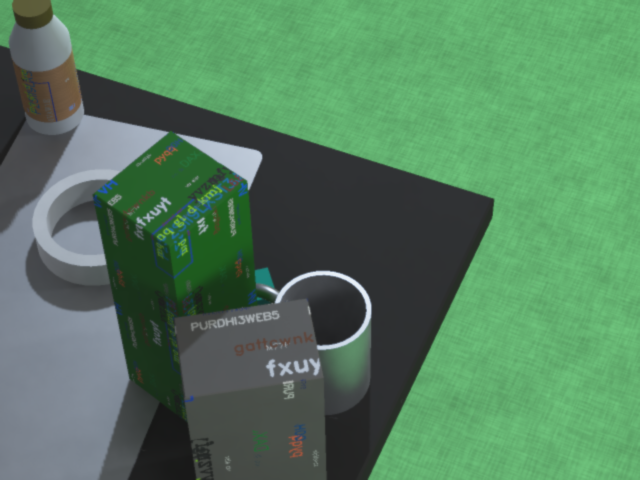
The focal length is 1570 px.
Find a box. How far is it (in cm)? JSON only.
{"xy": [173, 254], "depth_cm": 96.0}
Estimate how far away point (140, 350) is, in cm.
109.1
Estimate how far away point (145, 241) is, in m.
0.971
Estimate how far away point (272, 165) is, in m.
1.273
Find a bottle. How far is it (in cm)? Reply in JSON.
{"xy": [45, 68], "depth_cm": 123.7}
